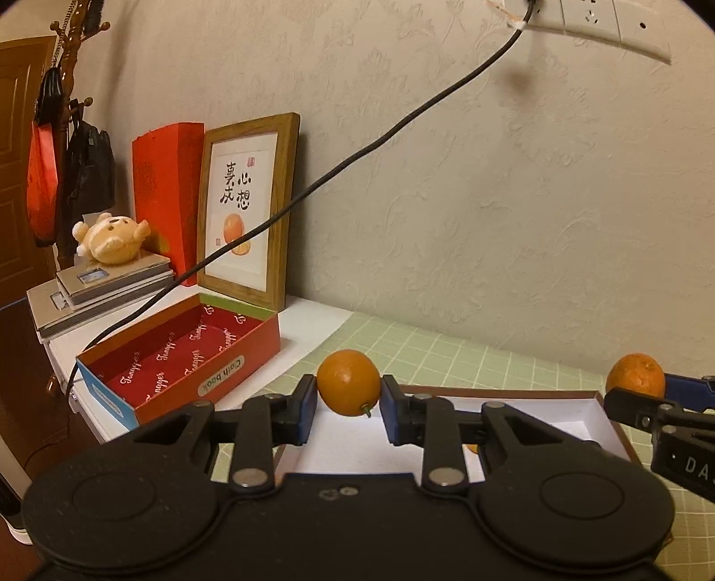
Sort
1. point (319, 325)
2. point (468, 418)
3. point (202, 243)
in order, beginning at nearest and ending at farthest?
point (468, 418) → point (319, 325) → point (202, 243)

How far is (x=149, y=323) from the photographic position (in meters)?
0.430

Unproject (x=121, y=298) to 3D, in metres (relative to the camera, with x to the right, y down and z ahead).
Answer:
(-0.482, -0.010, 0.576)

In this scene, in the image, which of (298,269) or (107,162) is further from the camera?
(107,162)

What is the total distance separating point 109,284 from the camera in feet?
1.823

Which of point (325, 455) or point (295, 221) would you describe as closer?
point (325, 455)

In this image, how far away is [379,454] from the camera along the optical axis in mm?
296

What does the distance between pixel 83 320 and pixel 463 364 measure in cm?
69.4

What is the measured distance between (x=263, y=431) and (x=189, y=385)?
0.277m

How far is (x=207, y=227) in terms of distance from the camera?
0.645 m

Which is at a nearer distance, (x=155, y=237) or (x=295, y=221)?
(x=295, y=221)

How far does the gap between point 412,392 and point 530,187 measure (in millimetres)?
317

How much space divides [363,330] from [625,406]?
15.82 inches

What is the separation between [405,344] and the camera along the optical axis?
0.471m

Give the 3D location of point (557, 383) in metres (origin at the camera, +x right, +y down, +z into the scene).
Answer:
(0.275, 0.107, 0.377)

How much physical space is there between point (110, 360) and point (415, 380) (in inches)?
16.37

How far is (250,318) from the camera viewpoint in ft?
1.545

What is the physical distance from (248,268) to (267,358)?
0.747 ft

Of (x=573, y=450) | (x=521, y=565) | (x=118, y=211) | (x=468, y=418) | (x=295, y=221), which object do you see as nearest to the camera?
(x=521, y=565)

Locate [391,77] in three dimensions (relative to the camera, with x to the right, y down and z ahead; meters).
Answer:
(0.061, -0.346, 0.425)

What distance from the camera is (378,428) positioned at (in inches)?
12.92

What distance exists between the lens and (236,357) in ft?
1.237

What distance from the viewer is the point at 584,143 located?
1.074ft
